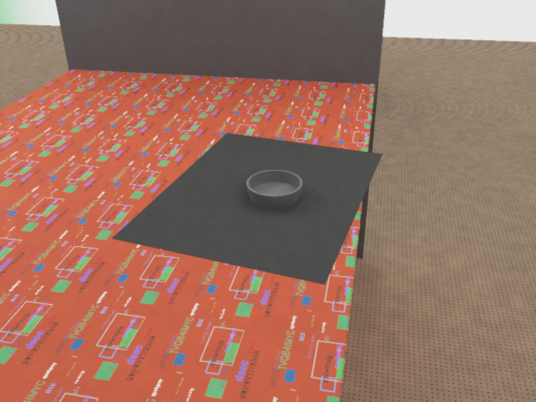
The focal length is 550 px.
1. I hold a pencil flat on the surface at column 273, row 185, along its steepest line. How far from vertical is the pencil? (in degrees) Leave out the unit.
88
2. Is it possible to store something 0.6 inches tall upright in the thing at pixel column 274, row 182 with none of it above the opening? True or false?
true
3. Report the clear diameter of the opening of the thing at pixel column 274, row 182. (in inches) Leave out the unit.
4.3
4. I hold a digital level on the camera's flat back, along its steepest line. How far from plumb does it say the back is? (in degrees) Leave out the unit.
30
